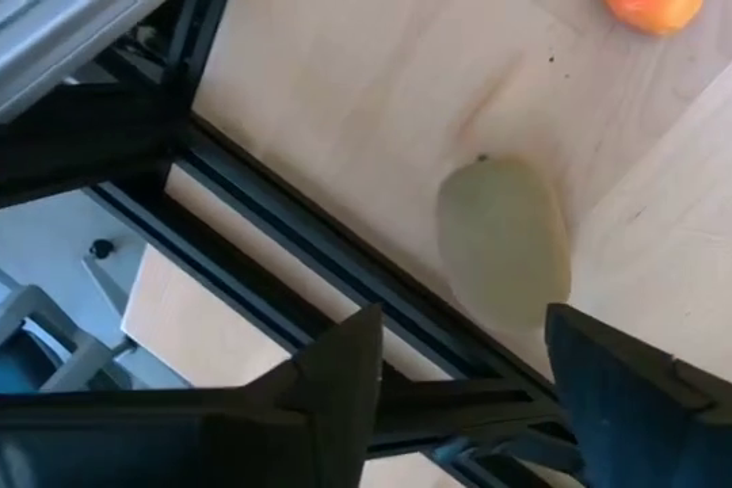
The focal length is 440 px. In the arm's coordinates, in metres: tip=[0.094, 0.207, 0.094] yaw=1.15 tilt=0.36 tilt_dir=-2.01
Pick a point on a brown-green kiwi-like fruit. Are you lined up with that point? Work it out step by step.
Brown-green kiwi-like fruit: pixel (503, 244)
Where the gripper would land: (502, 250)
Gap right in the picture ~ 0.000 m
Gap up in the picture ~ 0.002 m
Picture right, in the arm's axes = (cos(yaw), sin(yaw)) = (cos(1.15), sin(1.15)) = (0.408, 0.913)
Picture up, in the arm's axes = (-sin(yaw), cos(yaw)) = (-0.913, 0.408)
Move = gap right * picture right + gap up * picture up = 0.000 * (0.408, 0.913) + 0.002 * (-0.913, 0.408) = (-0.002, 0.001) m
Goal = tip + move = (0.094, 0.207) + (-0.002, 0.001) = (0.092, 0.208) m
Length of the move = sqrt((-0.002)**2 + 0.001**2) = 0.002 m
Lined up (within 0.02 m)? 0.002 < 0.02, so yes
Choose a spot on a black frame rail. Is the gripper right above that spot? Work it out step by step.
Black frame rail: pixel (324, 271)
Where the gripper would land: (502, 250)
Gap right in the picture ~ -0.089 m
Gap up in the picture ~ -0.030 m
Picture right, in the arm's axes = (cos(yaw), sin(yaw)) = (cos(1.15), sin(1.15)) = (0.408, 0.913)
Picture up, in the arm's axes = (-sin(yaw), cos(yaw)) = (-0.913, 0.408)
Move = gap right * picture right + gap up * picture up = -0.089 * (0.408, 0.913) + (-0.030) * (-0.913, 0.408) = (-0.009, -0.093) m
Goal = tip + move = (0.094, 0.207) + (-0.009, -0.093) = (0.085, 0.114) m
Length of the move = sqrt((-0.009)**2 + (-0.093)**2) = 0.093 m
Lined up (within 0.02 m)? 0.093 >= 0.02, so no
